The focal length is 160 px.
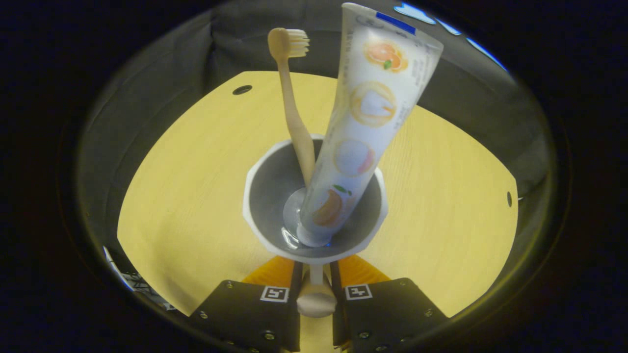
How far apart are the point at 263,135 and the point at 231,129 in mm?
73

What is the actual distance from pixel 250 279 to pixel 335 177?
0.090 metres

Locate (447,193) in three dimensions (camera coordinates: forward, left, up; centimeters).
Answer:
(19.9, -22.7, -2.5)

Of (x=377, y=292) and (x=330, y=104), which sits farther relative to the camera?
(x=330, y=104)

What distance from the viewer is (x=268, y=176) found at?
9.7 cm

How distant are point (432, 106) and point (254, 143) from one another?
1.623 feet

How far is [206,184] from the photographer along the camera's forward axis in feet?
0.655

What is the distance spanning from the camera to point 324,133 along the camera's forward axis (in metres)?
0.242

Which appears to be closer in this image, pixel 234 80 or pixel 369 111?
pixel 369 111

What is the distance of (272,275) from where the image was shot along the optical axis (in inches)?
3.29

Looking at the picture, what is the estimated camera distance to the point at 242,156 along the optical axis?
22.0 cm

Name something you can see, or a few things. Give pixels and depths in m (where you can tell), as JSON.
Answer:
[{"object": "light wooden desktop", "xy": [186, 186], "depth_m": 0.196}, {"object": "toothpaste tube", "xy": [366, 122], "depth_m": 0.048}, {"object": "white cup", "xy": [267, 197], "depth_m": 0.103}, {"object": "beige toothbrush", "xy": [295, 113]}]

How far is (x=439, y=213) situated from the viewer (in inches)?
7.30

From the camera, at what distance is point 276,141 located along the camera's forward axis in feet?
0.761

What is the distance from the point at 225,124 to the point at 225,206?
0.183 metres

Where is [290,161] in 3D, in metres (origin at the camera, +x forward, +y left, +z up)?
(0.106, 0.017, 0.015)

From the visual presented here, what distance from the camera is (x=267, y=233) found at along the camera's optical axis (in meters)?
0.079

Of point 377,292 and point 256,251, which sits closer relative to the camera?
point 377,292
